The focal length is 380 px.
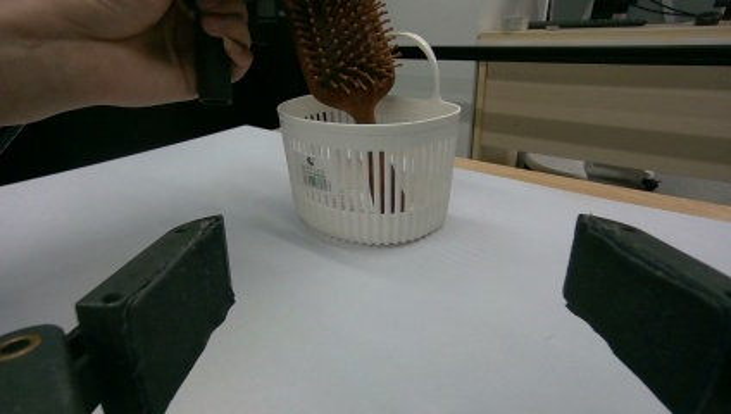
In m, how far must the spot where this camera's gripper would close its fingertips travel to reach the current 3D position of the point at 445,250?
0.19

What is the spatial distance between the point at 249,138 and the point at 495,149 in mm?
1191

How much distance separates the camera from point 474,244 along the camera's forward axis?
304 millimetres

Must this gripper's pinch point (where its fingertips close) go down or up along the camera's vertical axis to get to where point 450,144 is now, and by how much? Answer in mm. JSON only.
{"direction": "up", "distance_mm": 55}

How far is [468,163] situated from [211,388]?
427 mm

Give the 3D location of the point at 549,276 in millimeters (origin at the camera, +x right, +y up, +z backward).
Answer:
(129, -49, -261)

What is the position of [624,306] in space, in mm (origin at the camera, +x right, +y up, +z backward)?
(52, -20, -74)

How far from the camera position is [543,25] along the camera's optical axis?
1362mm

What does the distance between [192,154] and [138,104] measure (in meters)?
0.31

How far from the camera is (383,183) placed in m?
0.28

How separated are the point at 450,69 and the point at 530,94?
1.024 feet

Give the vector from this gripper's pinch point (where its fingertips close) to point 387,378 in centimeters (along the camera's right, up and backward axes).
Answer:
(0.2, -8.1, -7.7)

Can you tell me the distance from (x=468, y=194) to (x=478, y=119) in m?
1.18

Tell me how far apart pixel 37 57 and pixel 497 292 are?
1.021ft

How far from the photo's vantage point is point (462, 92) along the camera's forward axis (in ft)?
4.79

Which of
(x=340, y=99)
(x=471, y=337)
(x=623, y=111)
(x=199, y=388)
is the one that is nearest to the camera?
(x=199, y=388)

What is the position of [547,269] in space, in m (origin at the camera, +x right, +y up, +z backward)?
(0.131, -0.045, -0.268)

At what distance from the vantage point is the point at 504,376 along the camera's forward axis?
0.616ft

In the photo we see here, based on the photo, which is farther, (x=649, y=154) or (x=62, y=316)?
(x=649, y=154)

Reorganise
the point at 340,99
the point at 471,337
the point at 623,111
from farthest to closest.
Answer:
the point at 623,111 > the point at 340,99 > the point at 471,337

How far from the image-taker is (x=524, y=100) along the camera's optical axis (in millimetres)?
1351

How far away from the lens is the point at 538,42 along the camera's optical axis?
1.23m

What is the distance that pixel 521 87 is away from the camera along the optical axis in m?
1.34

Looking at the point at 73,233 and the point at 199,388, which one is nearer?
the point at 199,388

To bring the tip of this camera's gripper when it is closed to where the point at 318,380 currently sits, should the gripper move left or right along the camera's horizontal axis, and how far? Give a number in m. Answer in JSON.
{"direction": "left", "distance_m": 0.033}

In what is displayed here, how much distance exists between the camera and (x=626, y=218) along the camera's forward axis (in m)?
0.33
